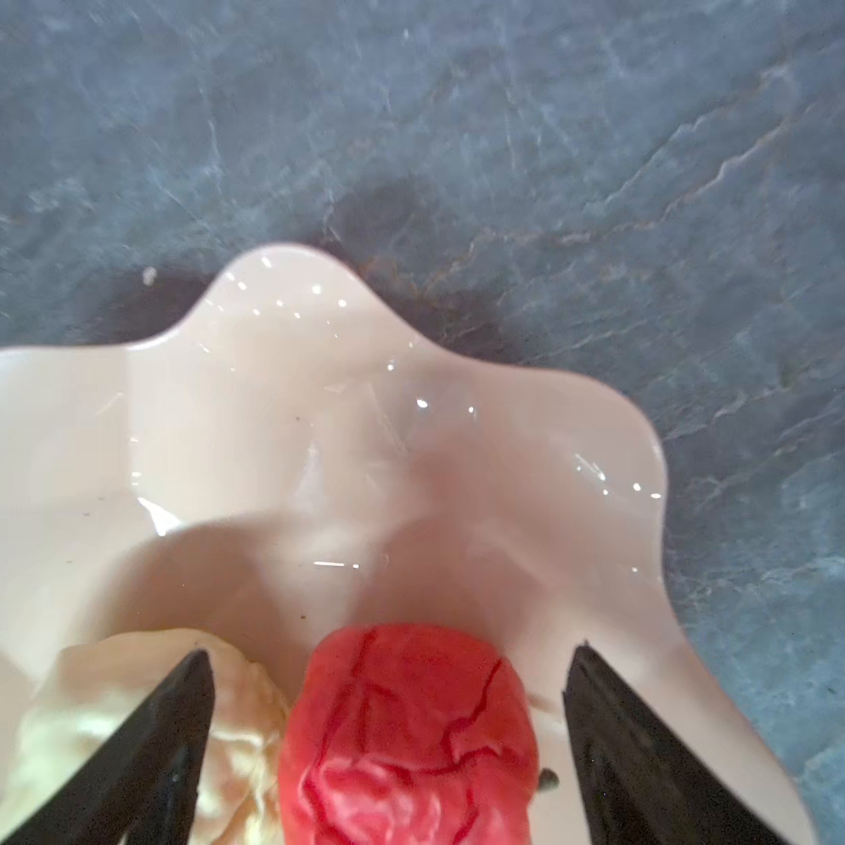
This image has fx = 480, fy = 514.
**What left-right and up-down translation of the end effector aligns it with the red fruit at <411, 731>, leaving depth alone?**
8 mm right / 29 mm down

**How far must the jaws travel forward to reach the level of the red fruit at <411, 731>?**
approximately 8 mm

